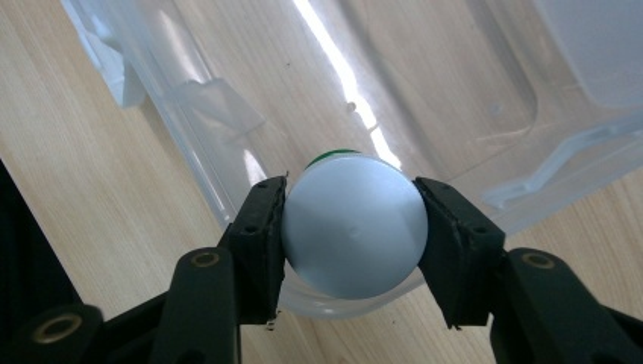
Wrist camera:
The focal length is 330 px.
Say how far the small round white container at (352,228) is from the point at (220,91).
=> roughly 164 millimeters
What is the distance between the camera and the point at (313,147)?
=> roughly 212 millimeters
Please report the distance between the lens and the small round white container at (352,228).
=> roughly 84 millimeters
Is the point at (270,228) more in the foreground than the point at (220,91)? (yes/no)
=> yes
Quick one: the point at (255,214) nearer the lens than the point at (335,61)? (yes/no)
=> yes
What's the length of the vector from the point at (335,61) to the point at (351,319)?
=> roughly 167 millimeters
Checking: how far is the point at (563,84) from my camera right now?
=> roughly 209 millimeters
